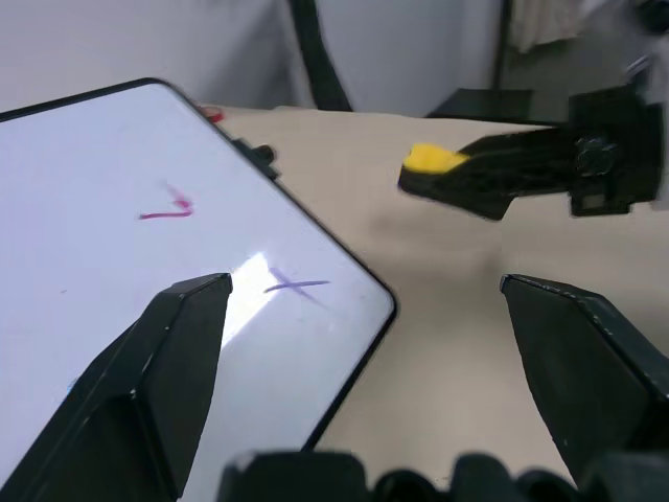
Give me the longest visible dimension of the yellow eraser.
approximately 3.5 centimetres
